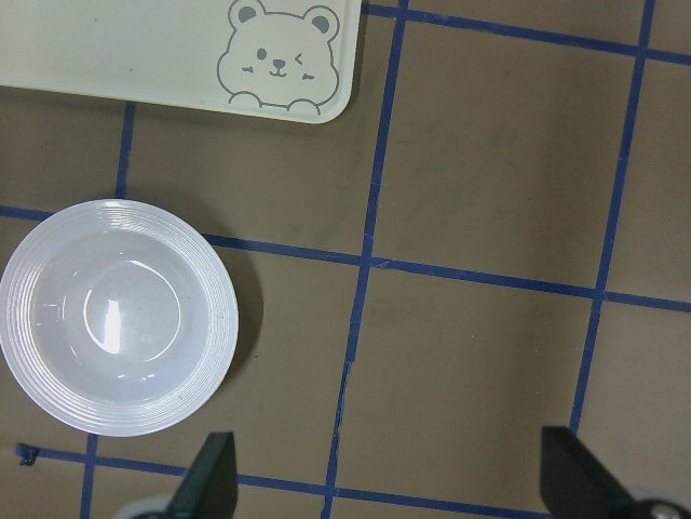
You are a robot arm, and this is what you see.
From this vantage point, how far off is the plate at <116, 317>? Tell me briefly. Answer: It's 0.49 meters away.
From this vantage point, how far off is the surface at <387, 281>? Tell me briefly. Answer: It's 0.50 meters away.
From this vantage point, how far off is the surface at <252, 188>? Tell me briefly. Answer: It's 0.49 meters away.
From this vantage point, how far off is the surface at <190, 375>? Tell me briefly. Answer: It's 0.48 meters away.
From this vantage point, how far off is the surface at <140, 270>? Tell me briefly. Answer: It's 0.49 meters away.
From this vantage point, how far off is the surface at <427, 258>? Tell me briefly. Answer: It's 0.50 meters away.
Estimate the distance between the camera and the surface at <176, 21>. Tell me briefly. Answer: Looks like 0.47 meters.
